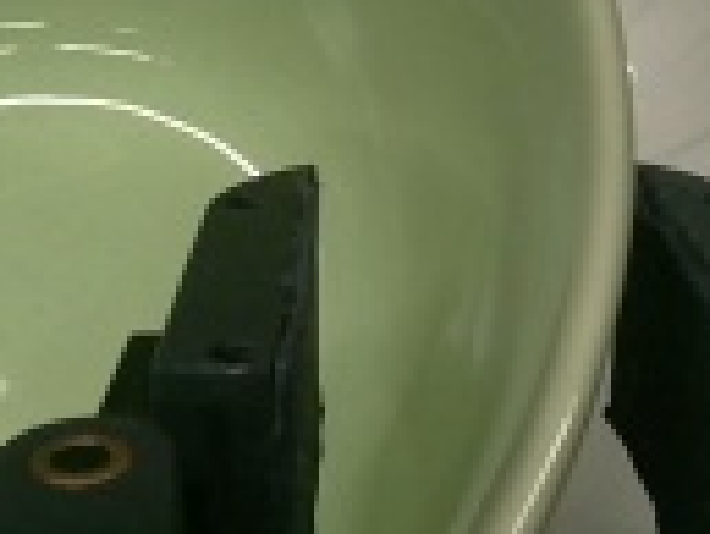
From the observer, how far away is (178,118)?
13.6cm

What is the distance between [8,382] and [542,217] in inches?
2.72

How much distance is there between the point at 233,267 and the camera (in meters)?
0.077

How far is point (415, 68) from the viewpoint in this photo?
0.110 metres

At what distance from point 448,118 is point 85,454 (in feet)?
0.176

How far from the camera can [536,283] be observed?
0.254 feet

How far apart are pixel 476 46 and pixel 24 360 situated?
0.197 ft

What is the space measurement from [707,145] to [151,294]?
65 millimetres

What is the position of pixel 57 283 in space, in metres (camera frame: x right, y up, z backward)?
(-0.033, -0.002, -0.132)

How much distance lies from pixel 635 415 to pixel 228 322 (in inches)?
1.33

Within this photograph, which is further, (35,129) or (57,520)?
(35,129)

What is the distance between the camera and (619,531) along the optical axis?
128 millimetres

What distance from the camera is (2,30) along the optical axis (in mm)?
136

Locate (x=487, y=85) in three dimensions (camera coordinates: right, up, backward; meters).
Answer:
(0.011, 0.015, -0.099)

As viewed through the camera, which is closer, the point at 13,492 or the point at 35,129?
the point at 13,492

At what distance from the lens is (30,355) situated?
0.421 feet

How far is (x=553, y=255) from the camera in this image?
74 millimetres

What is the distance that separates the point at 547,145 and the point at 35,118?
0.252ft

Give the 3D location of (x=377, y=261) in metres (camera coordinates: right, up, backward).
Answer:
(0.002, 0.001, -0.123)

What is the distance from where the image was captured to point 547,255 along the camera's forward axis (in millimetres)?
77
